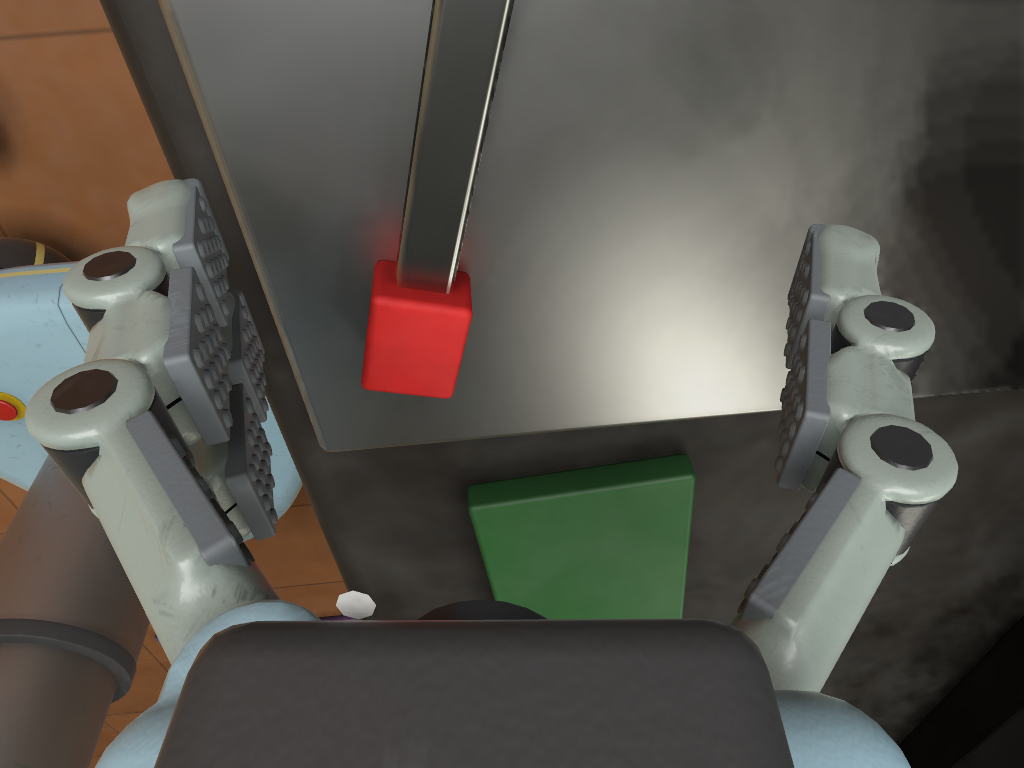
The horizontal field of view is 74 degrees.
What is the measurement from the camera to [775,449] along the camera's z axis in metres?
0.243

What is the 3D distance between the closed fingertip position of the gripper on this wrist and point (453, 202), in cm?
1.9

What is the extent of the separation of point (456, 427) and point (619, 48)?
11.7cm

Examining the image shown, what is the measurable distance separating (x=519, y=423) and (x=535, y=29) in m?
0.114

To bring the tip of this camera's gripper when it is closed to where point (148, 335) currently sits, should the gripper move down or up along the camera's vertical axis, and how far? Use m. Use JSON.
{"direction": "down", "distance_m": 0.018}

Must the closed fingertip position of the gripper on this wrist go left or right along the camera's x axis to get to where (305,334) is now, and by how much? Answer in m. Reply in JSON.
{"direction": "left", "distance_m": 0.056}

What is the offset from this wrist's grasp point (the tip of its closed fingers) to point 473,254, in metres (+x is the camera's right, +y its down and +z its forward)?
(-0.010, -0.007, 0.025)

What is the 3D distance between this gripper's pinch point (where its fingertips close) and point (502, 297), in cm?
3.4

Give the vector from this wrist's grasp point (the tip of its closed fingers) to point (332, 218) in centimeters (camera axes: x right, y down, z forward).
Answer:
(-4.3, -1.4, 1.5)

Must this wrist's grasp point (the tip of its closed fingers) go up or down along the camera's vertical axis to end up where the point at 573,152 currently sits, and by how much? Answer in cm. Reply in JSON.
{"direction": "up", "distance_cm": 2.7}

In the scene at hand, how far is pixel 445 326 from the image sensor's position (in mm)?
160

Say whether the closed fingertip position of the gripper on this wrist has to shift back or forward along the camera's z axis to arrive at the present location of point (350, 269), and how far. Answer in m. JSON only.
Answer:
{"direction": "forward", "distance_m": 0.025}

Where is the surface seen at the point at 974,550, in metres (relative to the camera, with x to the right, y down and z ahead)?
(0.209, 0.075, 0.304)

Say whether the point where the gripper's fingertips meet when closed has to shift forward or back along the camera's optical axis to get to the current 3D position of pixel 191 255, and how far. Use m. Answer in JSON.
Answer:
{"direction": "back", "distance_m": 0.030}

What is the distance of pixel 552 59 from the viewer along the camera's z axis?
0.453 ft

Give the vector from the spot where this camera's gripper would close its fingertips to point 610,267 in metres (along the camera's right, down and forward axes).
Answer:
(0.025, -0.005, 0.030)

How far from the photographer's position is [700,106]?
14.7 cm

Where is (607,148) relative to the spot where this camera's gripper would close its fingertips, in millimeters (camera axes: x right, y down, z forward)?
(21, -28, 8)

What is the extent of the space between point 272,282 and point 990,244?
188 millimetres

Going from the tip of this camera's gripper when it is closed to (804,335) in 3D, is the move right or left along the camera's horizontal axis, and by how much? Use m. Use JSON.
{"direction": "right", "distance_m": 0.049}
